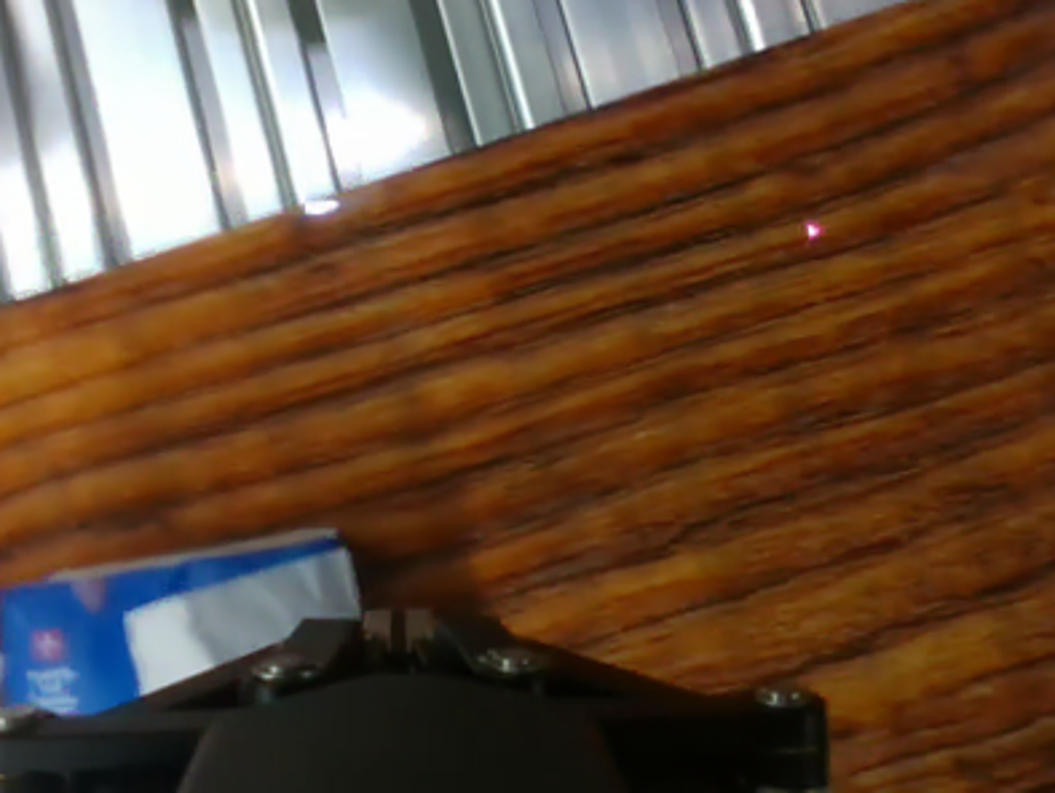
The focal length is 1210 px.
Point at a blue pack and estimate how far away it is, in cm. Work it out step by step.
Location: (119, 630)
Edge pixels: (4, 657), (357, 593)
Size in pixels = sqrt((357 - 4)**2 + (657 - 593)**2) = 359 px
True size ~ 9.7 cm
Distance from the camera = focal length * true size / size in pixels = 1210 * 9.7 / 359 = 32.7 cm
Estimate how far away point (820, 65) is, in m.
0.399
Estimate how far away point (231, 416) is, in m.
0.386
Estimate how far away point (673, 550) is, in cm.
37.2
